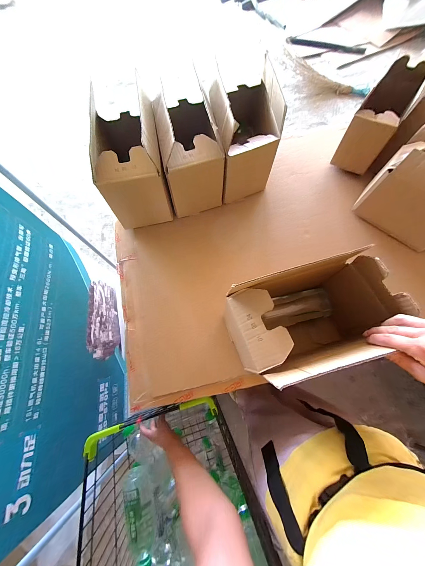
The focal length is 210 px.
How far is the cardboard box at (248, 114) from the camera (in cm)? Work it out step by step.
Opposite edges: (236, 44), (255, 194)
Physical size ≈ 38.8 cm
Size in pixels = √((255 − 236)² + (194 − 44)²) = 151 px
Distance from the camera = focal length × physical size ÷ size in pixels = 210 × 38.8 ÷ 151 = 54.0 cm
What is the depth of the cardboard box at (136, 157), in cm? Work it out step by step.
Opposite edges: (107, 68), (139, 228)
Physical size ≈ 38.5 cm
Size in pixels = √((139 − 107)² + (228 − 68)²) = 163 px
Distance from the camera = focal length × physical size ÷ size in pixels = 210 × 38.5 ÷ 163 = 49.6 cm
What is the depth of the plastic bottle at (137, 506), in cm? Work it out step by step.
Opposite edges: (132, 466), (142, 556)
Physical size ≈ 23.3 cm
Size in pixels = √((142 − 132)² + (556 − 466)²) = 91 px
Distance from the camera = focal length × physical size ÷ size in pixels = 210 × 23.3 ÷ 91 = 53.8 cm
